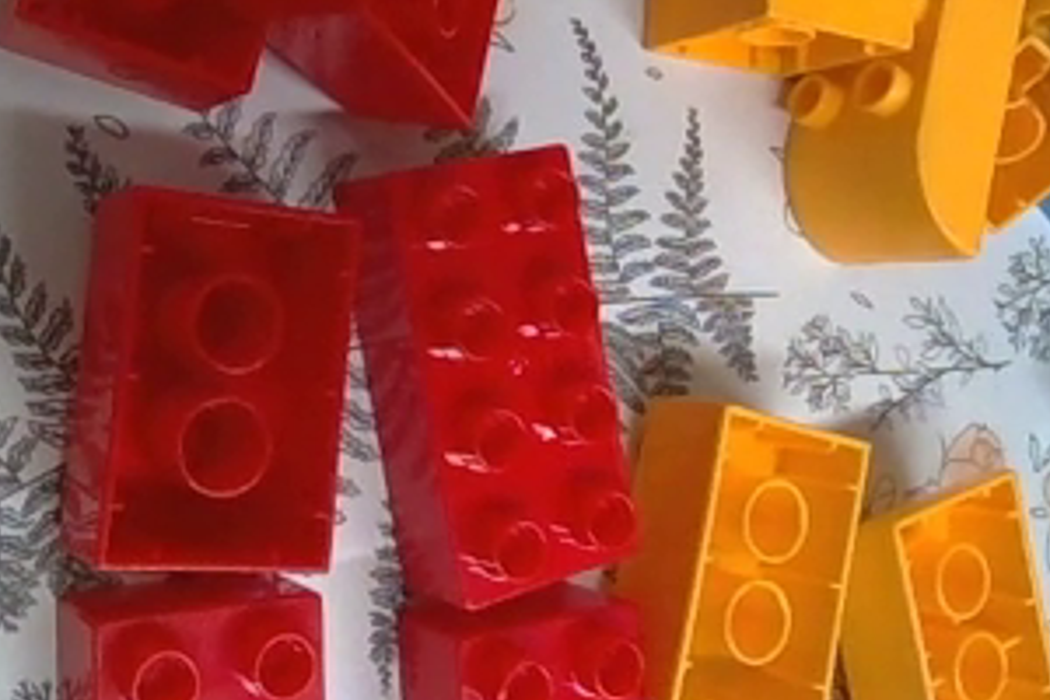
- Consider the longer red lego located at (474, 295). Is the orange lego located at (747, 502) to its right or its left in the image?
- Right.
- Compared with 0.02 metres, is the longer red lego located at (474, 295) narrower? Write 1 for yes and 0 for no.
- 0
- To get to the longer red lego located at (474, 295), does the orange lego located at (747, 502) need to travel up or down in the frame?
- Up.
